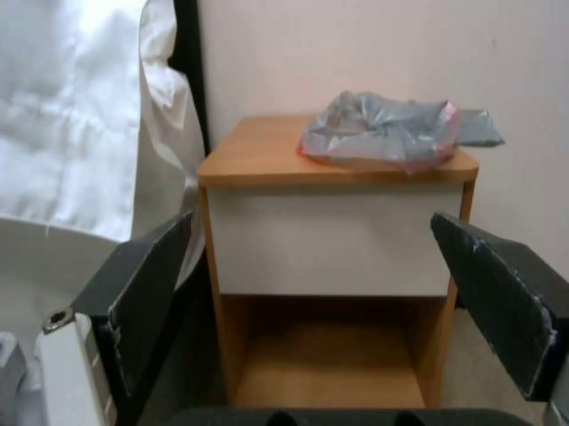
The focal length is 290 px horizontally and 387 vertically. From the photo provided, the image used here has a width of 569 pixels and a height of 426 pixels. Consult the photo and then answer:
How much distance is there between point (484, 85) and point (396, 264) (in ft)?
1.45

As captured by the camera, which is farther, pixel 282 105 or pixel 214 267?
pixel 282 105

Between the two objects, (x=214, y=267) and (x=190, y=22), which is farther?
(x=190, y=22)

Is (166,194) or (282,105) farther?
(282,105)

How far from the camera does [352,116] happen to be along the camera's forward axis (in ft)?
1.62

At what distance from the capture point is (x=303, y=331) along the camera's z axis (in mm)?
701

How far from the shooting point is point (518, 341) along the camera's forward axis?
7.8 cm

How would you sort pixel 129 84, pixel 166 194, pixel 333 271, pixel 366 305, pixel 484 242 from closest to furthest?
pixel 484 242
pixel 129 84
pixel 166 194
pixel 333 271
pixel 366 305

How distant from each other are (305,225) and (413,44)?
1.420 feet

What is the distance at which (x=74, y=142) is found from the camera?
0.16m

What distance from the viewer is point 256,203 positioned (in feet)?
1.39

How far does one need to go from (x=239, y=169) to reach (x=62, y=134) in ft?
0.86

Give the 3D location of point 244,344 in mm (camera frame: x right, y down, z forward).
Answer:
(-91, 217, 637)

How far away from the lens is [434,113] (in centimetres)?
43.0

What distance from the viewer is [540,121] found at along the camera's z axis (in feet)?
2.13

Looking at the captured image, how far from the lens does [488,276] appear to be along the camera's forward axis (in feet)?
0.29

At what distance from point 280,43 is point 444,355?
571 mm

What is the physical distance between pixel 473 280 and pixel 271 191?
0.33 meters

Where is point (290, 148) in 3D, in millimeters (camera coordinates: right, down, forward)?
(8, -80, 472)

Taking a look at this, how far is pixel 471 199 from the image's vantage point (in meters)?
0.39

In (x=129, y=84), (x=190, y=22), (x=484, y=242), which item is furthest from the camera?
(x=190, y=22)

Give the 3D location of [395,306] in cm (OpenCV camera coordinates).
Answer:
(28.2, 17.9, 74.2)

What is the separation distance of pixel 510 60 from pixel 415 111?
0.36 meters
